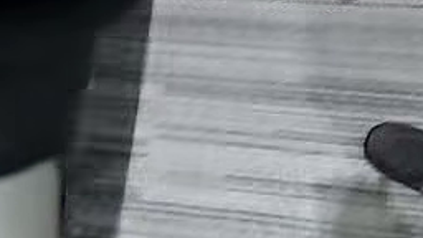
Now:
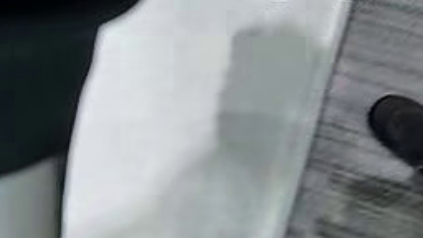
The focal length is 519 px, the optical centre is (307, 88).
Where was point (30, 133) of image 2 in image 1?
on the gripper
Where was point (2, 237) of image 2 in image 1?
on the gripper
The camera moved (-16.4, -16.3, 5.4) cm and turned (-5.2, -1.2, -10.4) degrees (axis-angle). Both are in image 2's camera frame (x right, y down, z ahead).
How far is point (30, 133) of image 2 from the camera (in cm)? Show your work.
Same point in image 1: it moves with the camera, so can't triangulate
Estimated depth ≈ 6.5 cm
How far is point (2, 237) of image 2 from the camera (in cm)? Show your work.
Same point in image 1: it moves with the camera, so can't triangulate
Estimated depth ≈ 6.8 cm
